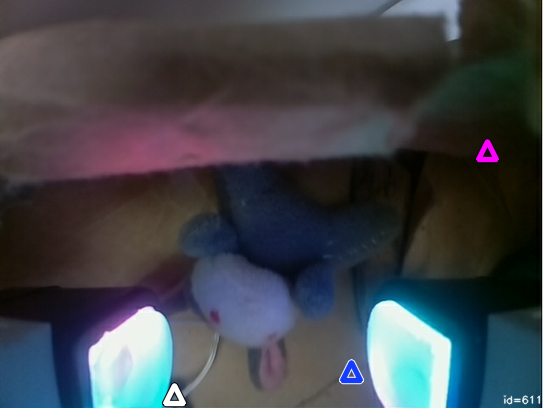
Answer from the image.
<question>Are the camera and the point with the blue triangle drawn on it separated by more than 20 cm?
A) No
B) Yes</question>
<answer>A</answer>
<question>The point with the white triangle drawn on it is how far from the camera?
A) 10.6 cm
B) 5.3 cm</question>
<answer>A</answer>
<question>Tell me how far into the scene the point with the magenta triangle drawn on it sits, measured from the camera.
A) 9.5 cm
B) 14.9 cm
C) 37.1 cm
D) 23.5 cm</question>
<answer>A</answer>
